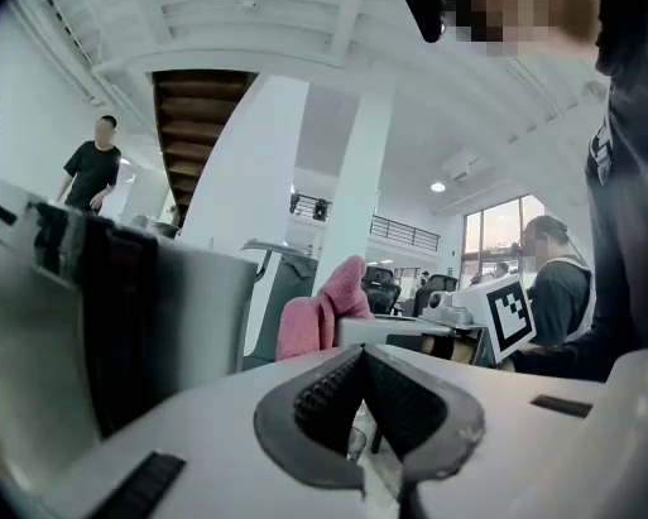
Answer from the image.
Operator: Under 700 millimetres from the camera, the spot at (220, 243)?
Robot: no
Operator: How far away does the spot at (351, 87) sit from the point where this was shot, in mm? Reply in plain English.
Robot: From where the picture was taken, the spot at (351, 87) is about 1207 millimetres away.
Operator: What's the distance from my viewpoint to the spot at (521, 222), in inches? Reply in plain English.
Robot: The depth of the spot at (521, 222) is 146.2 inches.
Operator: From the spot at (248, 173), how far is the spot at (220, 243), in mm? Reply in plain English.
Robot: The distance separating the spot at (248, 173) and the spot at (220, 243) is roughly 687 millimetres.
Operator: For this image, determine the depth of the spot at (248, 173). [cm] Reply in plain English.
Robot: The spot at (248, 173) appears at a camera distance of 167.4 centimetres.
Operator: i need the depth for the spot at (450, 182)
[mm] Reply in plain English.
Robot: Looking through the camera, the spot at (450, 182) is about 5113 millimetres away.
